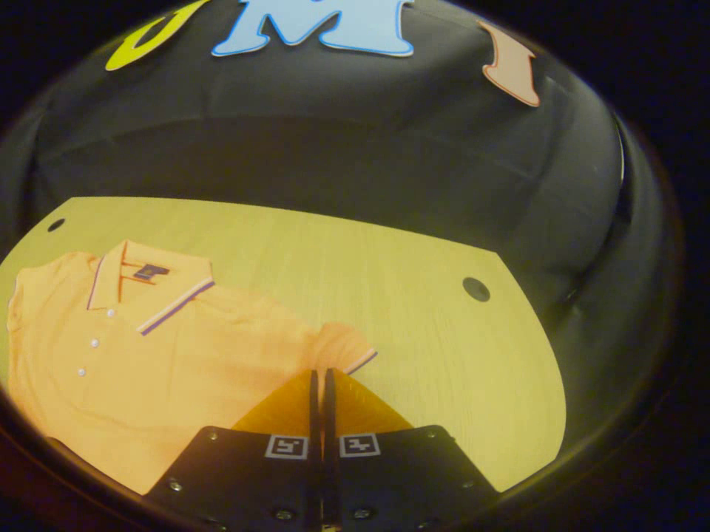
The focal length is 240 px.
depth reading for the bench at (407, 295)	27.9 cm
closer to viewer the spot at (254, 444) vs the shirt at (142, 369)	The spot at (254, 444)
more distant of the spot at (270, 363) / the spot at (134, 207)	The spot at (134, 207)
the spot at (373, 431) range from camera	7.5 cm
estimated depth of the spot at (245, 374)	15.8 cm
line length the shirt at (142, 369) to the bench at (407, 295)	29.6 cm
lens-to-spot at (416, 367) distance	20.4 cm
estimated depth of the spot at (132, 265)	18.9 cm
